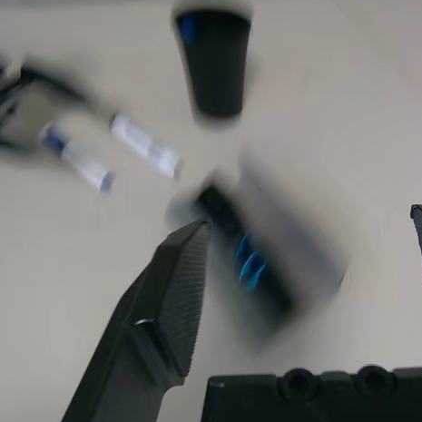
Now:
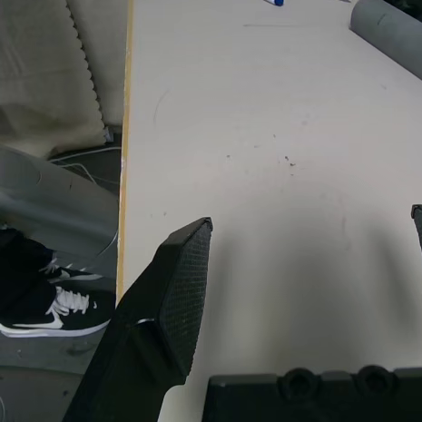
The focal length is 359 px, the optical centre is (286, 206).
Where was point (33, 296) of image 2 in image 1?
out of view
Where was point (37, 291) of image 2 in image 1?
out of view
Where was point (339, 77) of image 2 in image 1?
[109, 292]
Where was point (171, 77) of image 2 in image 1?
out of view
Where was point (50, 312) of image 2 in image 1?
out of view
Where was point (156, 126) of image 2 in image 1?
out of view
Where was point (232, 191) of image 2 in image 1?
out of view
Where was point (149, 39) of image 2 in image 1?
out of view
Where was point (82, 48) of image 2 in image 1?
out of view
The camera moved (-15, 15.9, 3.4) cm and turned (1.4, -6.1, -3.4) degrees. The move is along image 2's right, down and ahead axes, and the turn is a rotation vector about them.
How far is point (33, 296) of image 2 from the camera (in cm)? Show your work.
Same point in image 1: out of view, so can't triangulate
Depth: about 64.9 cm
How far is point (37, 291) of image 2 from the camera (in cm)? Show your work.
Same point in image 1: out of view, so can't triangulate
Depth: about 65.6 cm
